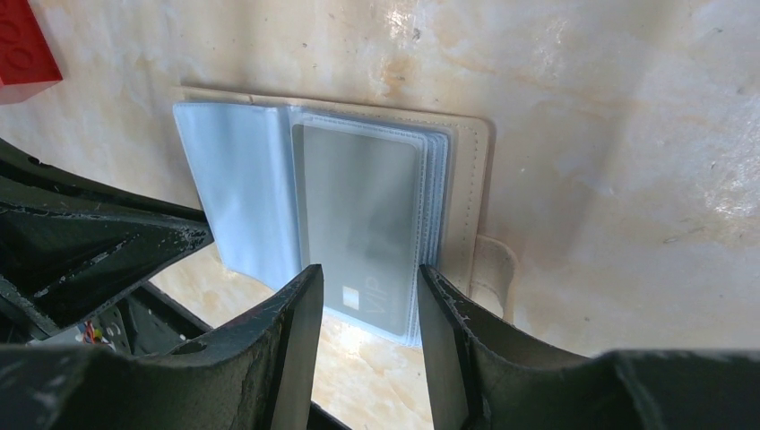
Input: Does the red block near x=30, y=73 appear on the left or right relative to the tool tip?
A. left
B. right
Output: A
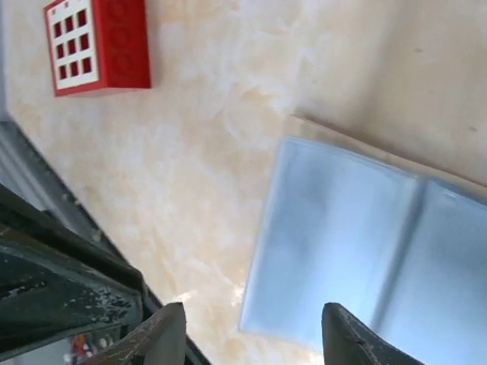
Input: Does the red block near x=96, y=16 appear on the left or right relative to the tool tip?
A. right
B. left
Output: B
